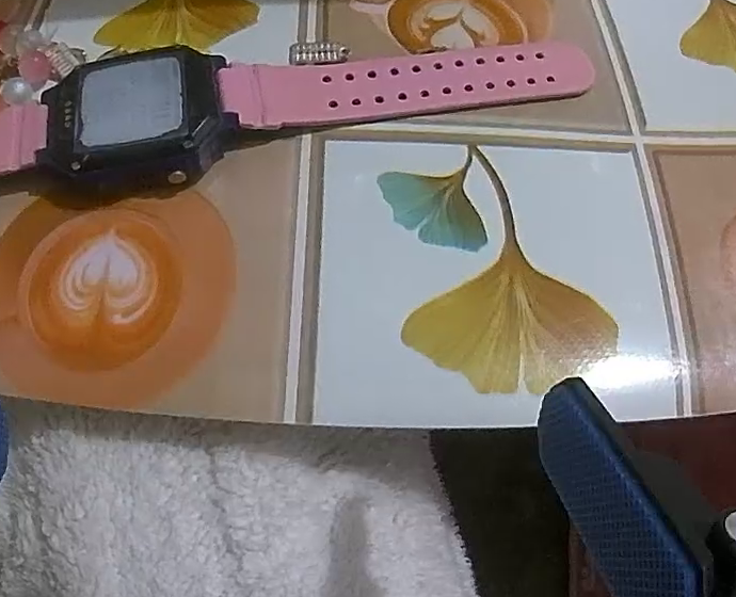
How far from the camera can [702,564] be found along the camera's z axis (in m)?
0.070

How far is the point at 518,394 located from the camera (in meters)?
0.139

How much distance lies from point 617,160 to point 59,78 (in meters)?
0.155

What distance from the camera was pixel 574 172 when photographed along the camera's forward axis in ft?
0.526

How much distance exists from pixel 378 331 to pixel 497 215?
41mm

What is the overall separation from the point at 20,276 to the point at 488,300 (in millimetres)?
111

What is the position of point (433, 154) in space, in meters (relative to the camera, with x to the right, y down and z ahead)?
(0.017, -0.036, 0.160)

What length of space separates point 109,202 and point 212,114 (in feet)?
0.112

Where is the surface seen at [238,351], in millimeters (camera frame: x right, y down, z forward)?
(-28, 12, 141)

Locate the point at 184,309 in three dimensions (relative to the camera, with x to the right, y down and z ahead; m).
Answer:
(-0.041, 0.003, 0.143)

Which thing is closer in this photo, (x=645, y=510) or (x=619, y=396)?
(x=645, y=510)

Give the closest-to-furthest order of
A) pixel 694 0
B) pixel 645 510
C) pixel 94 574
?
1. pixel 645 510
2. pixel 94 574
3. pixel 694 0

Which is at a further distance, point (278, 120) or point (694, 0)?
point (694, 0)

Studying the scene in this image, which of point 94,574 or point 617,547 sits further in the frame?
point 94,574

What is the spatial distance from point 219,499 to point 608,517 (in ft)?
0.287

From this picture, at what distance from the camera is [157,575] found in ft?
0.441

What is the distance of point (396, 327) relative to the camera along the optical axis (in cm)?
14.4

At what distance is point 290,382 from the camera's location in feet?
0.455

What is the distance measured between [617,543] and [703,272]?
90 mm

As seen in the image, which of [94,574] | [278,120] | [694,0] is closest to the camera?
[94,574]

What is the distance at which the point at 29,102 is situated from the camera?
15.2cm

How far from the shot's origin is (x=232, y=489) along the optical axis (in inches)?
5.65

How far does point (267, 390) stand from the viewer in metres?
0.138
